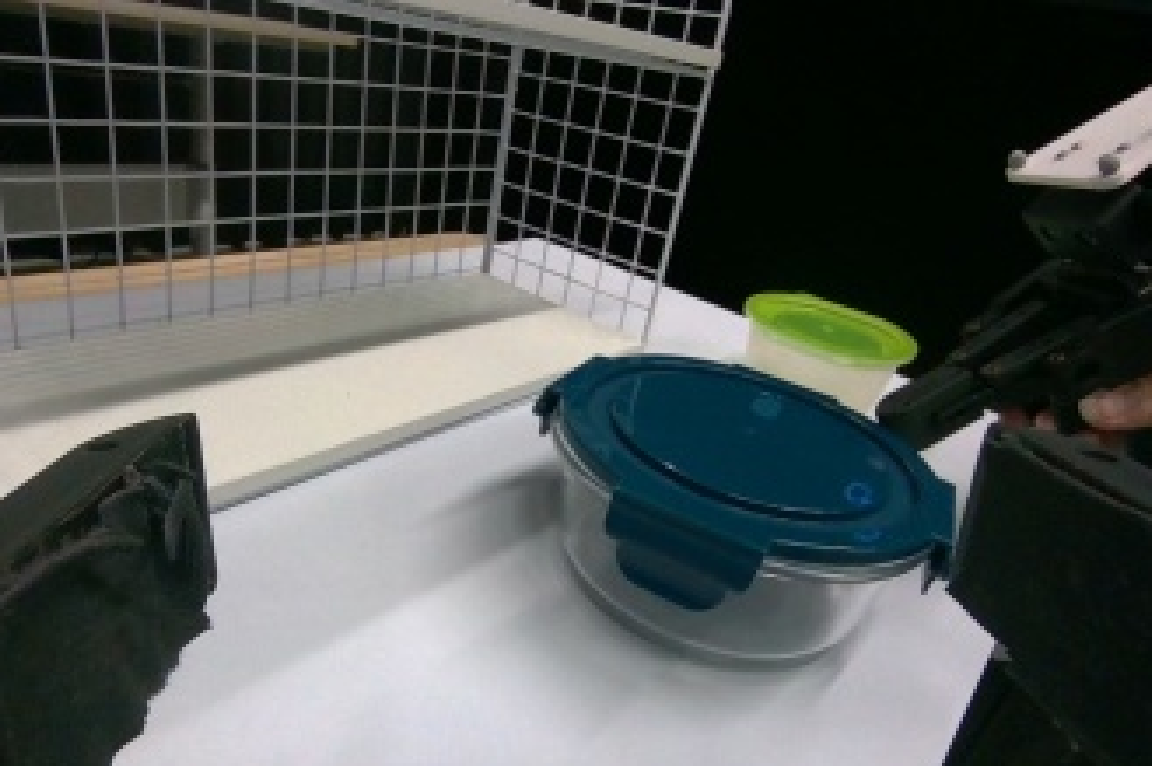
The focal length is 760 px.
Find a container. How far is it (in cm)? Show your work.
Pixel: (824, 344)
Opposite edges: (746, 313), (892, 373)
Size in the image = sqrt((892 - 746)^2 + (373 - 313)^2) = 158 px
Physical size ≈ 9.0 cm
Distance from the camera = focal length * physical size / size in the image = 760 * 9.0 / 158 = 43.3 cm
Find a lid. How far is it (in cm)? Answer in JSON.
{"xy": [754, 480], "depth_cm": 26.5}
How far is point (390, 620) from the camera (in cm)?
26.8
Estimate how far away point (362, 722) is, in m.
0.228
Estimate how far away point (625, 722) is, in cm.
24.5
